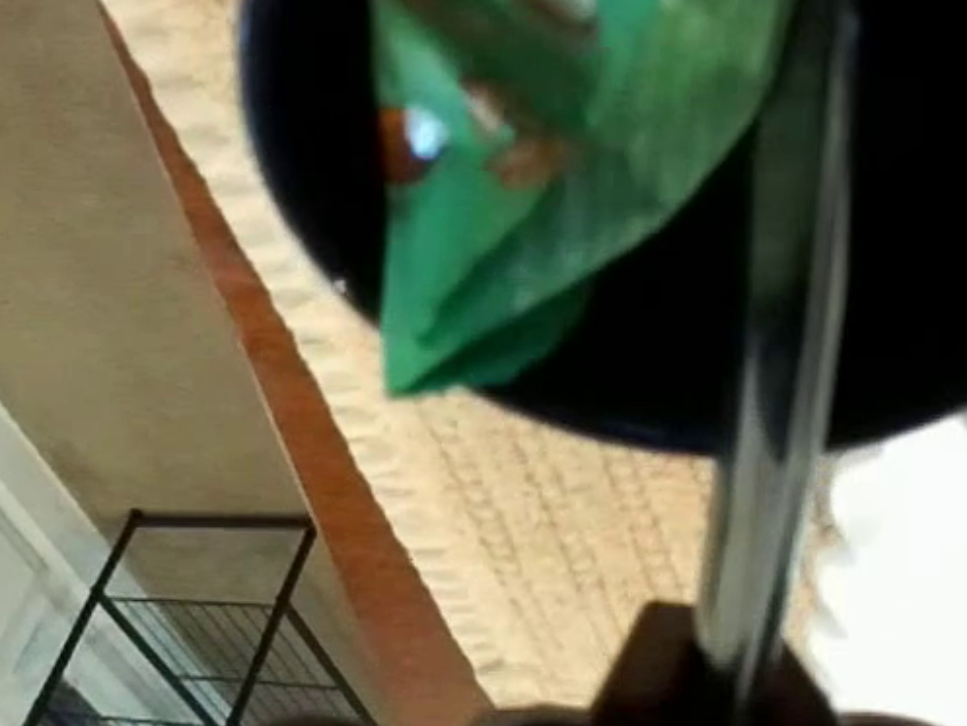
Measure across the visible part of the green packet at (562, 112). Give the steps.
True span: about 3.4 cm
Edges: (382, 112), (755, 112)
Span in pixels = 755 - 382 = 373 px
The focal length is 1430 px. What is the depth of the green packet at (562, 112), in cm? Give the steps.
Depth = focal length * true span / span in pixels = 1430 * 3.4 / 373 = 13.0 cm
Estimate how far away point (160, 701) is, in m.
2.108
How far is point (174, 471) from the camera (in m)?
1.834
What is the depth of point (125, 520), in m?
1.971
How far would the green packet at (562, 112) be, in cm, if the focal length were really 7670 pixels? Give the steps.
Depth = focal length * true span / span in pixels = 7670 * 3.4 / 373 = 69.9 cm
